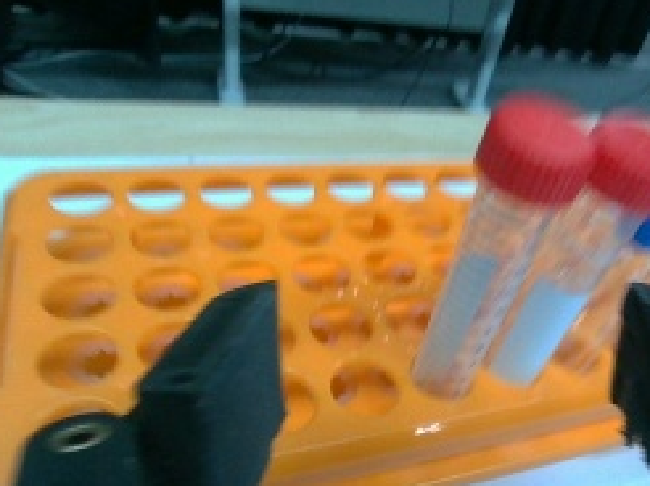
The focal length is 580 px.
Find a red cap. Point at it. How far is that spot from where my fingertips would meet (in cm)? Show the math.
Where the fingertips would meet: pixel (445, 343), depth ≈ 11.4 cm
Red cap: pixel (535, 157), depth ≈ 10.0 cm
Ahead = object depth − fingertip depth = 10.0 − 11.4 = -1.4 cm
Right of the fingertips ≈ 1.5 cm
Down from the fingertips ≈ -3.3 cm
Total distance = √(ahead² + right² + down²) = √((-1.4)² + 1.5² + (-3.3)²) = 3.9 cm
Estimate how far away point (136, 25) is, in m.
1.38
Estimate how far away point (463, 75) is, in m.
2.04
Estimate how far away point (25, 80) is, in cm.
148.3
